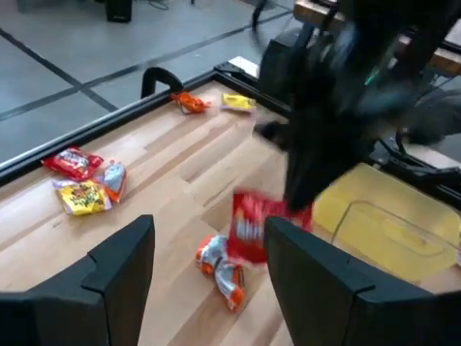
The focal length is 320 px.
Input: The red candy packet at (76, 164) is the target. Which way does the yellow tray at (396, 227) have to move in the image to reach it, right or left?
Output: left
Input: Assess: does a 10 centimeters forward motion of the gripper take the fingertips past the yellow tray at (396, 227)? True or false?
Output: false
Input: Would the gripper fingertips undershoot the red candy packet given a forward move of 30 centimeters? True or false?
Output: true
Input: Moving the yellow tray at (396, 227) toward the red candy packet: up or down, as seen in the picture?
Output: up
